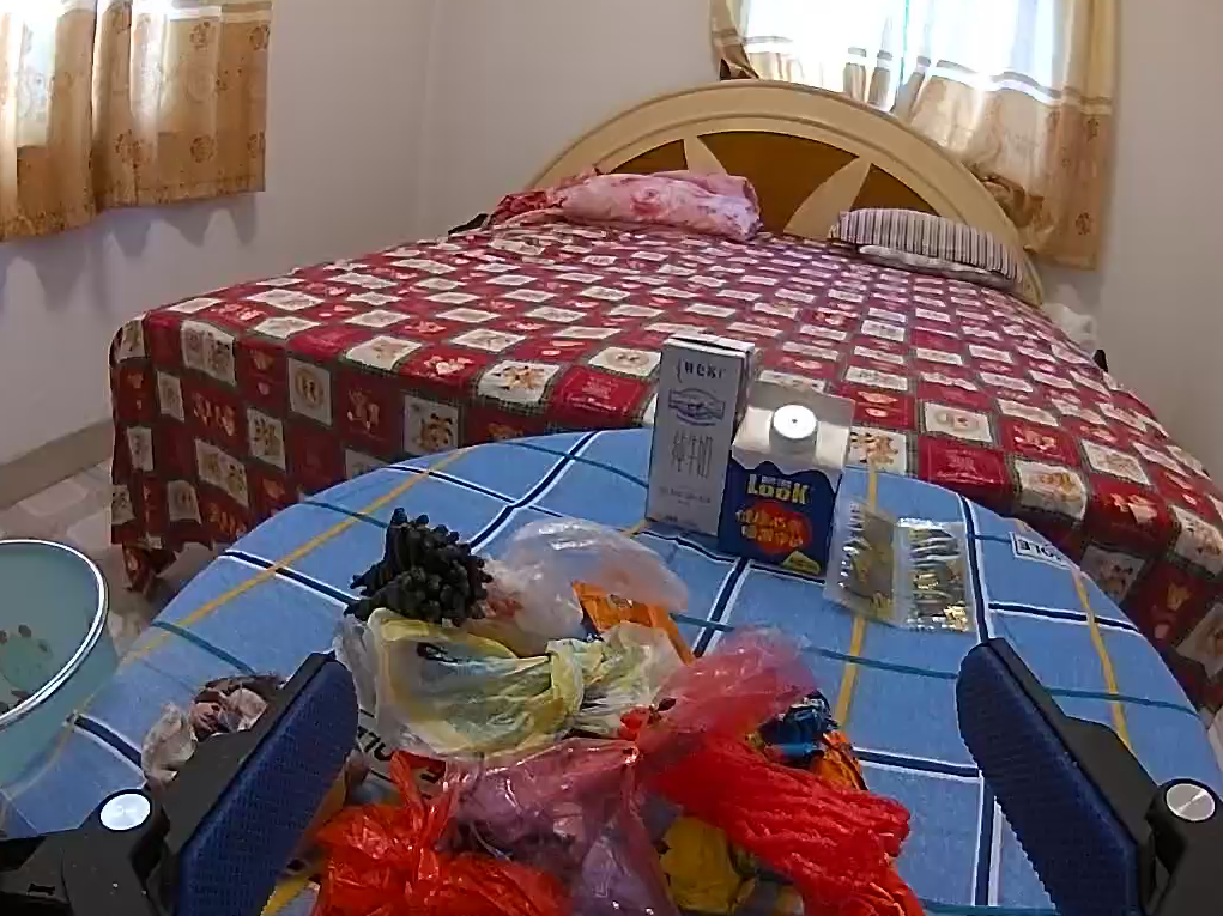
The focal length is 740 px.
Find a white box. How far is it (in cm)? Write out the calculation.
Pixel: (702, 428)
Edges: (653, 431), (732, 443)
Apparent size = √((732 − 653)² + (443 − 431)²) = 80 px
Actual size ≈ 5.4 cm
Depth = focal length × actual size ÷ apparent size = 740 × 5.4 ÷ 80 = 50.0 cm
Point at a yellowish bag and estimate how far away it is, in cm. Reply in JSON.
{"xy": [468, 679], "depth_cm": 26.9}
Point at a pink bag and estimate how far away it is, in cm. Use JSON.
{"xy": [732, 679], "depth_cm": 22.4}
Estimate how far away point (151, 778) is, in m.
0.208
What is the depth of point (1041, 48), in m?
2.088
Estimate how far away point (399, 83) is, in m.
2.631
